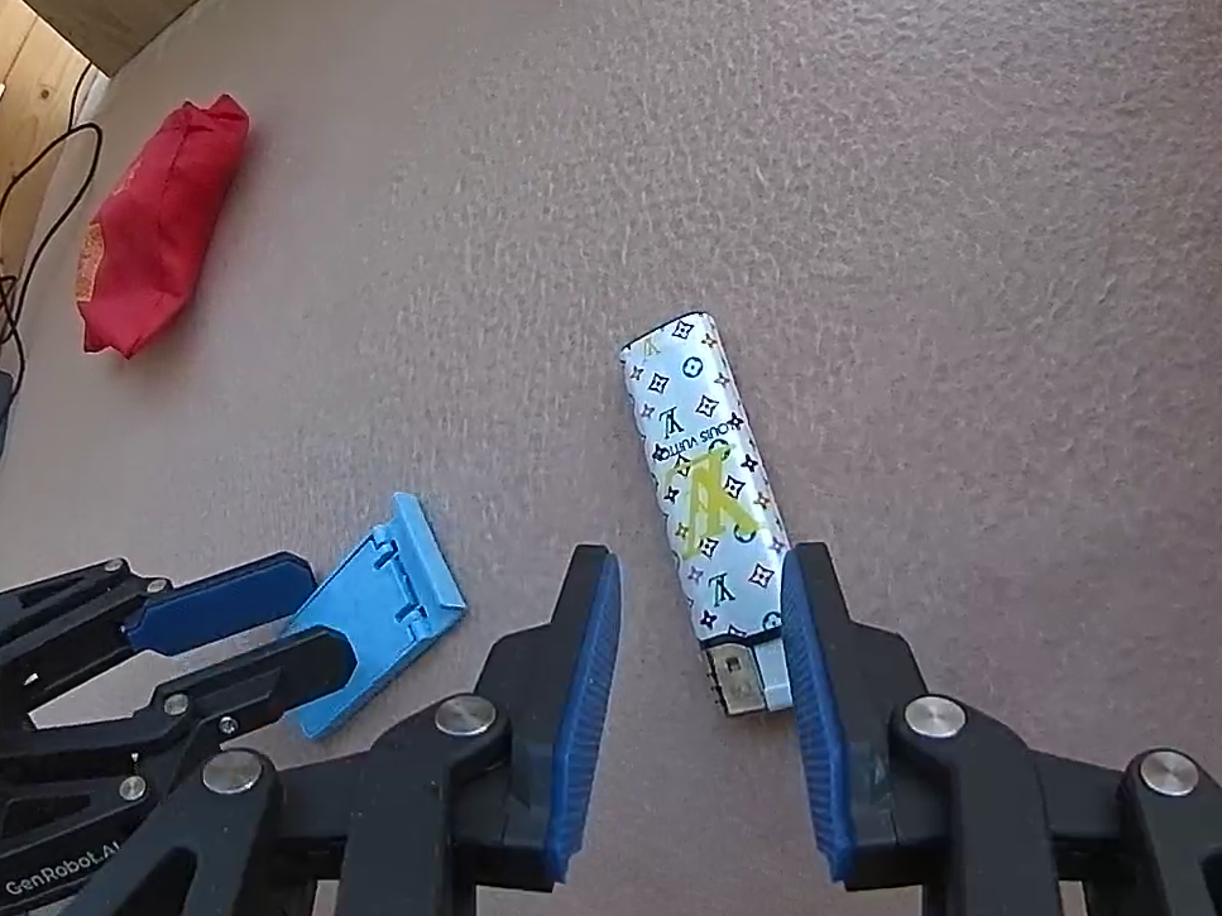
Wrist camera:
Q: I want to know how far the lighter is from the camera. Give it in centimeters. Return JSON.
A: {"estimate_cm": 15.0}
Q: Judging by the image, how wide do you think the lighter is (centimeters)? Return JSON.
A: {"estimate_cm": 2.2}
